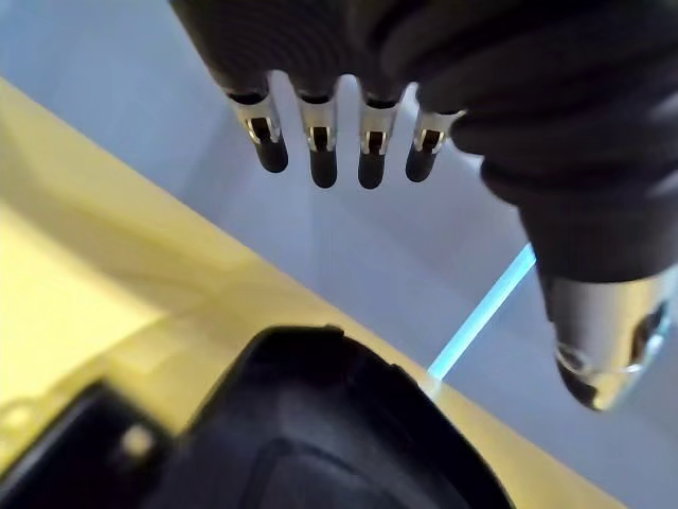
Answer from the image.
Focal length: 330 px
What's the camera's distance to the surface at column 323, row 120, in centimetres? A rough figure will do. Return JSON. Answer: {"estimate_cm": 16}
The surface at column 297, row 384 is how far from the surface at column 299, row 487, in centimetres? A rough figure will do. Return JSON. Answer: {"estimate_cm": 3}
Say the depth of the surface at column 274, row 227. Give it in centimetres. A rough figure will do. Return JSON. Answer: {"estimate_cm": 59}
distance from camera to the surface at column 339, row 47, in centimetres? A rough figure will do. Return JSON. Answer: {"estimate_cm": 6}
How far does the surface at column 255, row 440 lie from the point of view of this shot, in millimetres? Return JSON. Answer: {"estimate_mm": 102}
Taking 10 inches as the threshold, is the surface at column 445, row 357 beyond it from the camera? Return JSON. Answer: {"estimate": true}
